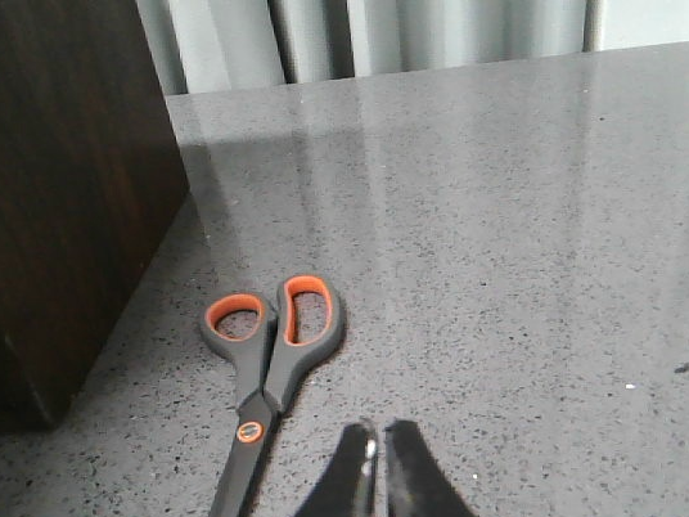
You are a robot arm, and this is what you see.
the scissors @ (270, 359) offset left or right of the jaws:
Left 5.3cm.
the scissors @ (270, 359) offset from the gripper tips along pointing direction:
18.6cm.
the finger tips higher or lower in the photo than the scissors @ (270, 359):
Lower.
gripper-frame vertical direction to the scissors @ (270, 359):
Down.
